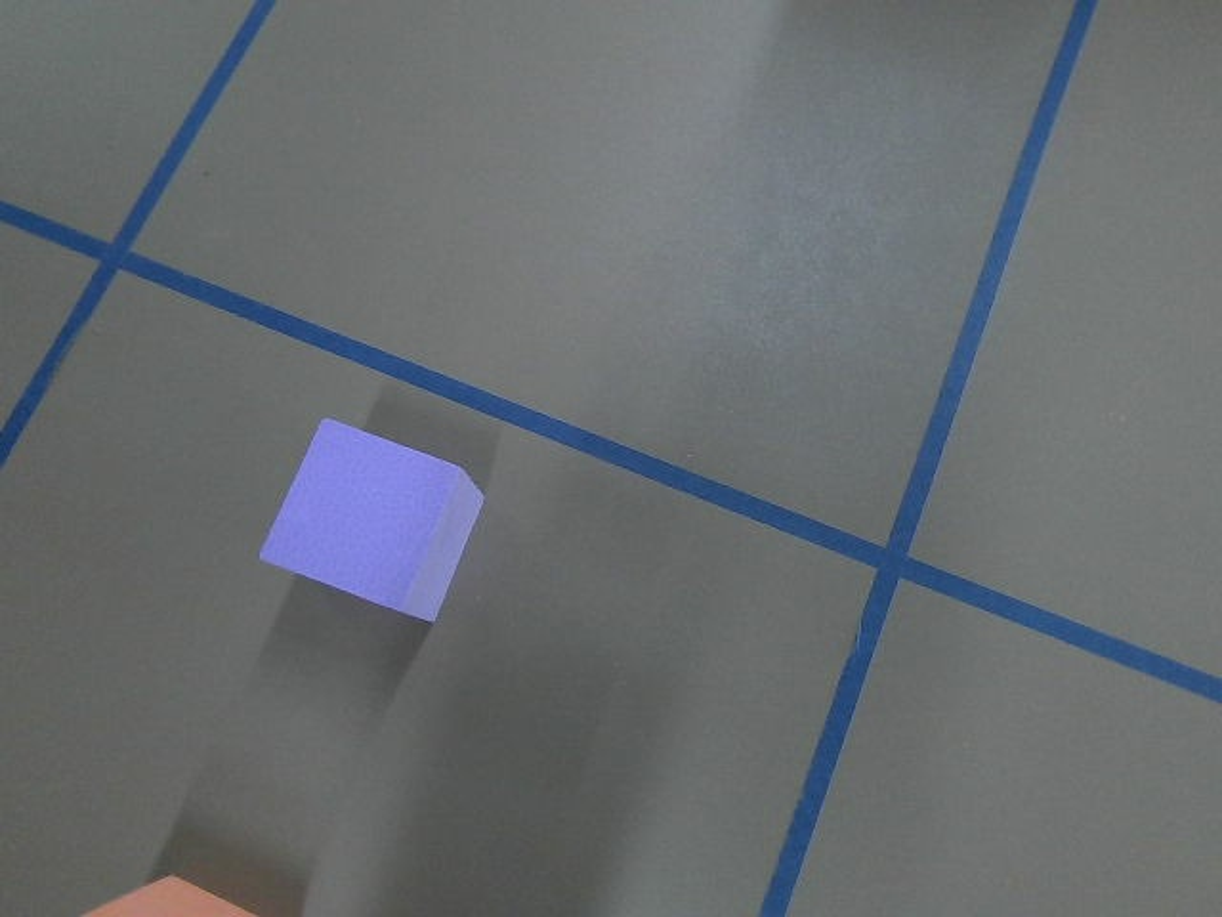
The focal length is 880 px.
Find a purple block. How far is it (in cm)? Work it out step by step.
Pixel: (375, 520)
Edges: (347, 592), (402, 445)
Size in the image = √((402 - 347)² + (592 - 445)²) = 157 px
True size ≈ 6.1 cm
Distance from the camera = focal length × true size / size in the image = 880 × 6.1 / 157 = 34.2 cm
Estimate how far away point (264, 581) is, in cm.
40.2
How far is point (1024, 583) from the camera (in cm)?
39.9
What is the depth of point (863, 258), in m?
0.436
